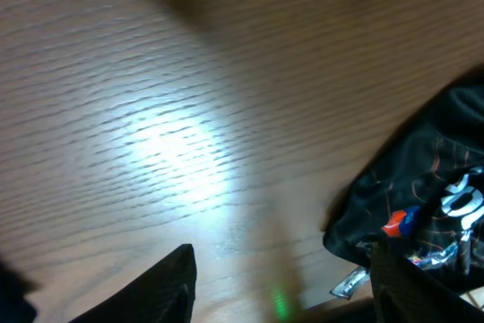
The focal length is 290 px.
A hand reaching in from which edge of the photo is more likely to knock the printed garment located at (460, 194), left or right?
Right.
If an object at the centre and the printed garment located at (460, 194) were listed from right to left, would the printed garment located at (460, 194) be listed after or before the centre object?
Before.
